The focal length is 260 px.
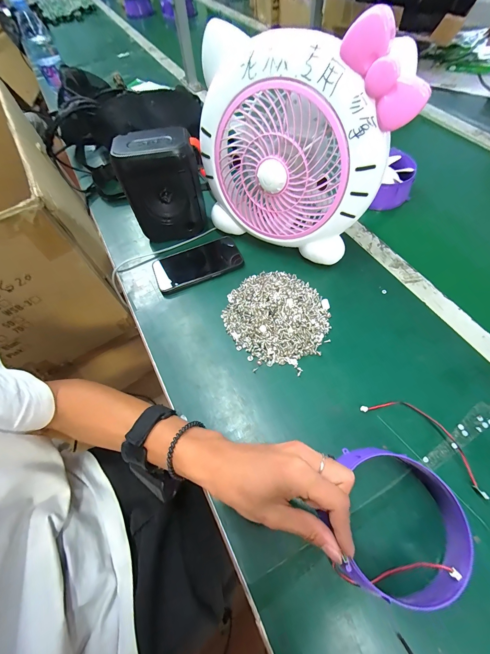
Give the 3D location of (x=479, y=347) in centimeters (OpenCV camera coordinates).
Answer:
(31.8, 2.7, 35.8)

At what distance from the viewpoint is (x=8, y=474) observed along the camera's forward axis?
29.1 cm

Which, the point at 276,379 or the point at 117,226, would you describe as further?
the point at 117,226

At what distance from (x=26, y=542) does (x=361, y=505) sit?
0.374 m

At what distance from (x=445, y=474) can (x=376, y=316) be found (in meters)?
0.210

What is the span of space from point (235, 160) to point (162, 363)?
30.4 centimetres

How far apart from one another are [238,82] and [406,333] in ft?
1.273

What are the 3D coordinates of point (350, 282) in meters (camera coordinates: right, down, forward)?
(0.173, -0.073, 0.435)

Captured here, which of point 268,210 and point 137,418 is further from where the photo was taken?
point 268,210

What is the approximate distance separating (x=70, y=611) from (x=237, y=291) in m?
0.448

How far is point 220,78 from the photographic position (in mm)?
323

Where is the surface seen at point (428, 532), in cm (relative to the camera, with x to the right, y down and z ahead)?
(18.7, 20.9, 26.9)

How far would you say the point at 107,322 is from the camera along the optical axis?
21.60 inches

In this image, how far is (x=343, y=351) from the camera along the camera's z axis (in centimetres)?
37.4

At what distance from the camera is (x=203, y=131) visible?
374 millimetres

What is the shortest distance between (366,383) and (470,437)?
124mm

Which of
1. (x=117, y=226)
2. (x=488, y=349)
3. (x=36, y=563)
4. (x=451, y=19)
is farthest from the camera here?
(x=451, y=19)

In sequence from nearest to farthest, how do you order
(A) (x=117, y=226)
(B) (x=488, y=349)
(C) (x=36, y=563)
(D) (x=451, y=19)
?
(C) (x=36, y=563), (B) (x=488, y=349), (A) (x=117, y=226), (D) (x=451, y=19)

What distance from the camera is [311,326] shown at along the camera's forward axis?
383 mm

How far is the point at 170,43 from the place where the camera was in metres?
0.987

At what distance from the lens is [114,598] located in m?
0.339

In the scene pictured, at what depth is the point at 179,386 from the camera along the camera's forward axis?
1.176 feet

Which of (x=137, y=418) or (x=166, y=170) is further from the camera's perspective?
(x=166, y=170)
